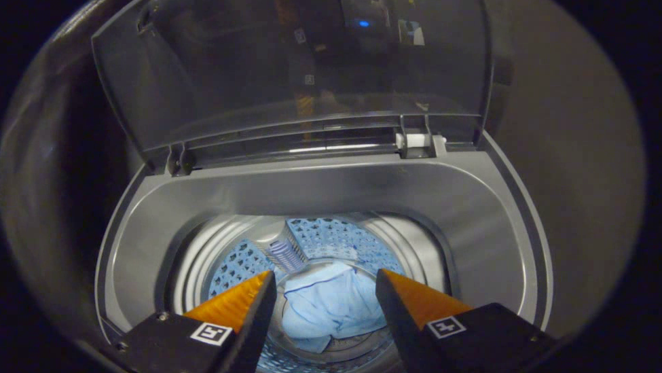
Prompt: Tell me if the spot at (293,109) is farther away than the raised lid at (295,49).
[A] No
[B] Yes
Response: B

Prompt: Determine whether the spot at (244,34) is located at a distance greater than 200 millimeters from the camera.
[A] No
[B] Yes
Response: A

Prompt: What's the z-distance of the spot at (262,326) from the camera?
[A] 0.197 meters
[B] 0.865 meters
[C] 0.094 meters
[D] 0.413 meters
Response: C

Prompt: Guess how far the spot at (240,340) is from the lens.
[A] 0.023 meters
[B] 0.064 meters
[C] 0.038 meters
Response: B

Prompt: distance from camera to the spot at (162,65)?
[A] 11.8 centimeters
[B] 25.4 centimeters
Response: A

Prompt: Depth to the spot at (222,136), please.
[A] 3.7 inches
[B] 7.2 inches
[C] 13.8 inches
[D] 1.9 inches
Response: B

